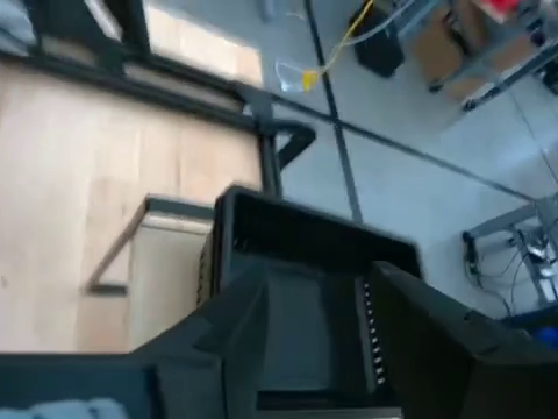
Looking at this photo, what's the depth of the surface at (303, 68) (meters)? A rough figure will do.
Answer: 2.47 m
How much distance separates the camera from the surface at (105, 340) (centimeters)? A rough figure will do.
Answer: 33 cm
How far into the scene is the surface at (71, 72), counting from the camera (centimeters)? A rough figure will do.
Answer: 41 cm
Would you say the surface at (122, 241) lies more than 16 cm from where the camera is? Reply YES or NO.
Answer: YES
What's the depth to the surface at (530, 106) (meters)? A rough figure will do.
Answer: 4.75 m
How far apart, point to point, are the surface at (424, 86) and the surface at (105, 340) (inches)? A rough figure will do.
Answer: 147 in
